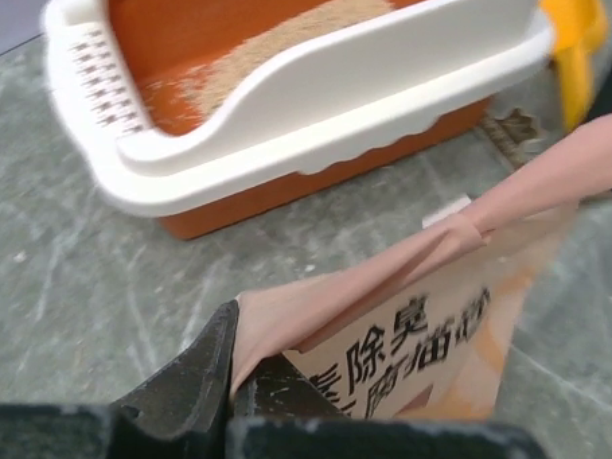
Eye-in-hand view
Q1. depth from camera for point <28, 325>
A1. About 0.415 metres

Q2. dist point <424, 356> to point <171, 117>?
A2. About 0.430 metres

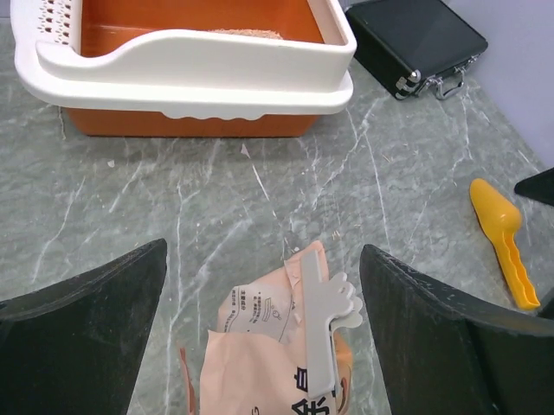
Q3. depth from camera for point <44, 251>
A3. About 0.355 metres

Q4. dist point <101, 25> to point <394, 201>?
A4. About 0.524 metres

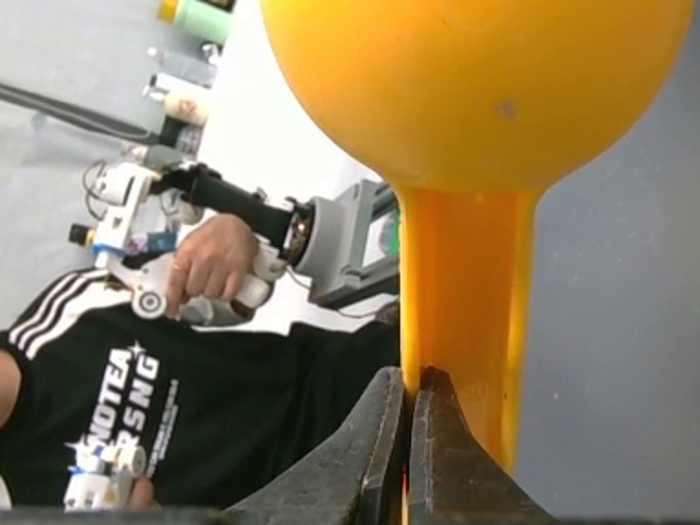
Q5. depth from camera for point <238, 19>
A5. About 2.334 metres

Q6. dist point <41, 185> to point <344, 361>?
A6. About 1.649 metres

